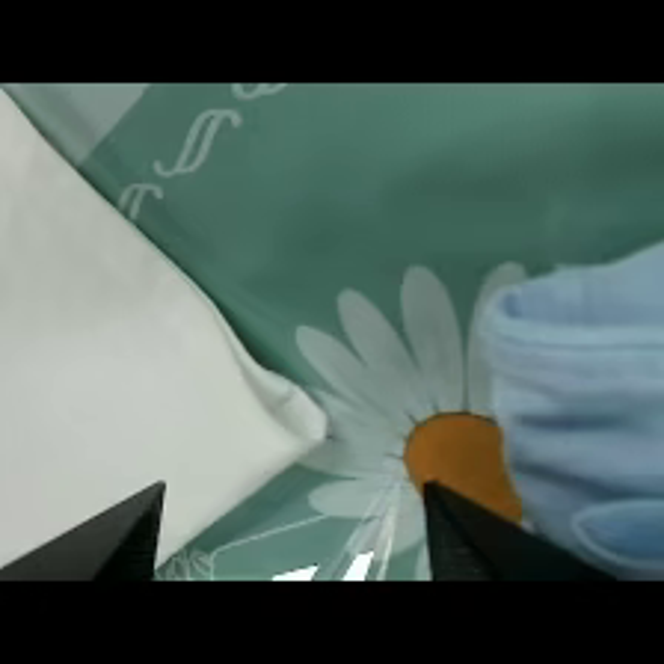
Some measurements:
Q: The surface at 87,552 is less than 0.4 m from camera, true? Write 1 for yes and 0 for no.
A: 1
Q: Report the depth value at the surface at 96,540. Answer in a sentence.
A: I'd say 0.151 m.
Q: Distance of the surface at 520,558 from camera < 0.1 m? Write 1 for yes and 0 for no.
A: 0
Q: How far is it from the surface at 87,552 over to the surface at 520,558? Tell me briefly.
A: Just about 0.091 m.
Q: depth of the surface at 475,508
Tell me briefly.
A: About 0.174 m.
Q: The surface at 152,532 further away than the surface at 123,555? Write 1 for yes and 0 for no.
A: 1
